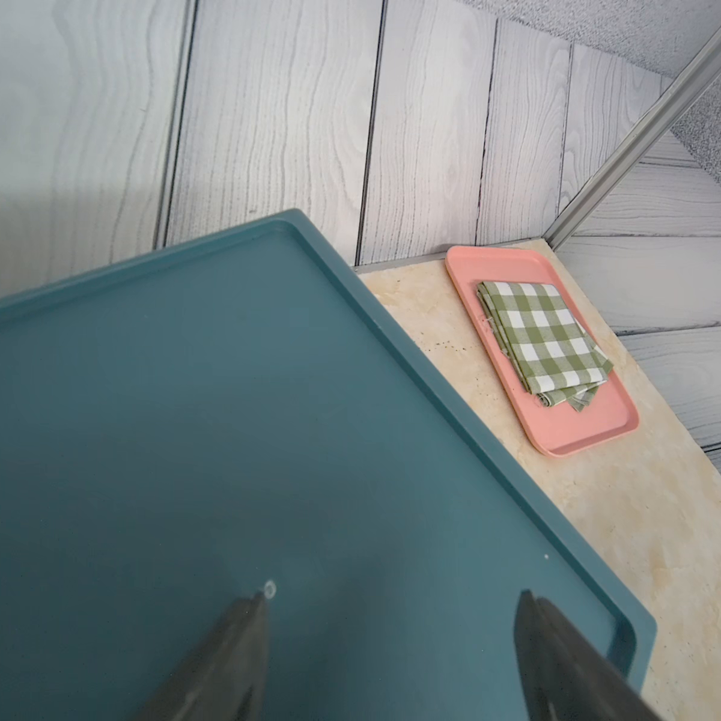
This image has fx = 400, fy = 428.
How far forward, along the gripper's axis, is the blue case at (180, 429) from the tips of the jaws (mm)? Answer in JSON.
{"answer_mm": 32}

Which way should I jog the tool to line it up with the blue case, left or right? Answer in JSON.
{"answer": "left"}

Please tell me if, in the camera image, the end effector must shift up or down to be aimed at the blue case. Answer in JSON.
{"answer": "up"}

